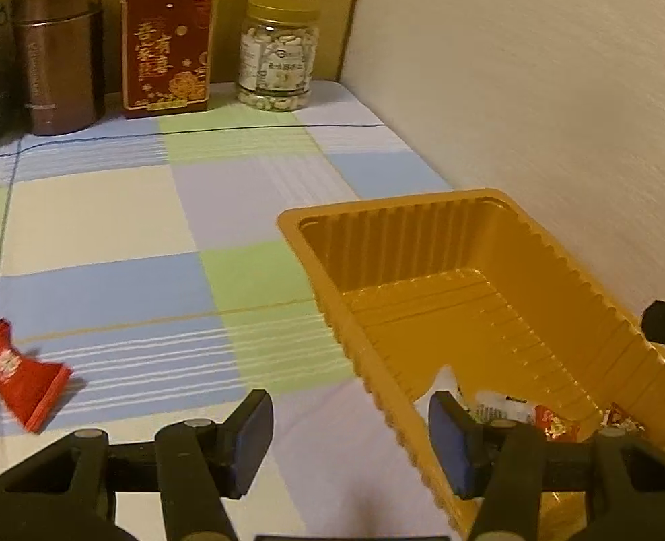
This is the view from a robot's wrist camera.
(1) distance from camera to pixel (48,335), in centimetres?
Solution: 30.7
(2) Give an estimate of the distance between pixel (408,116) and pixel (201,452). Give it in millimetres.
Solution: 578
